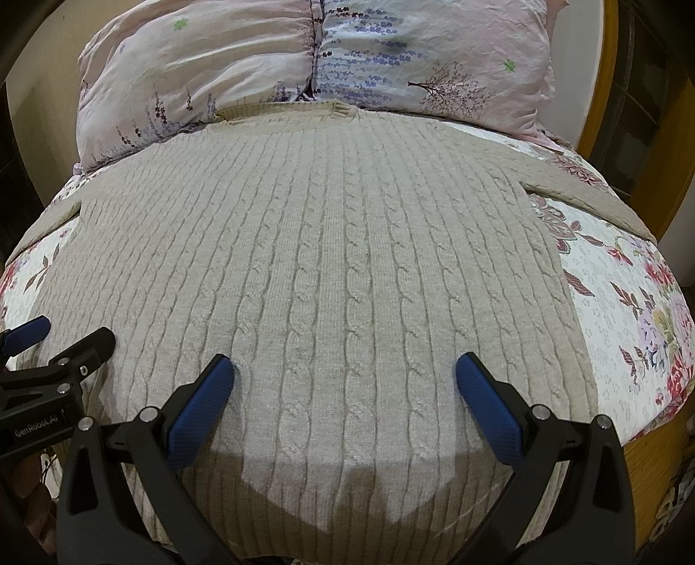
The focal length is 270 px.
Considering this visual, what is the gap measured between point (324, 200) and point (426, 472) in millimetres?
185

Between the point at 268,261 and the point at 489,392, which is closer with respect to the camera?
the point at 489,392

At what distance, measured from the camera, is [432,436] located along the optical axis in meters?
0.095

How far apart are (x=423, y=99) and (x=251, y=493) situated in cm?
48.8

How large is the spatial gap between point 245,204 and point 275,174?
0.159 ft

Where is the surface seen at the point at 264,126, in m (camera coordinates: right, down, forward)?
(-0.111, -0.219, 0.307)

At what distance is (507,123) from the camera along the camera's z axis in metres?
0.341

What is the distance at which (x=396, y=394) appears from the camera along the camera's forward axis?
10.7cm

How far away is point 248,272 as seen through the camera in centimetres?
14.8

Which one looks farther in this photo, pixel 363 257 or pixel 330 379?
pixel 363 257

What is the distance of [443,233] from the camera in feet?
0.563

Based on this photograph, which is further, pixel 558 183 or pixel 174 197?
pixel 558 183

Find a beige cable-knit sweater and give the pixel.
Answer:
[313,261]

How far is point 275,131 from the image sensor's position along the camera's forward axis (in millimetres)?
291

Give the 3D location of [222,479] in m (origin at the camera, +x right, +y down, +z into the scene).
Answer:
(-0.051, 0.080, 0.081)

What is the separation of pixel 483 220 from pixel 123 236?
0.299m

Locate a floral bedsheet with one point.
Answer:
(617, 313)

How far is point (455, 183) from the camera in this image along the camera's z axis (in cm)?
21.8

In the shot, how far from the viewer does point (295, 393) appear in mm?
106
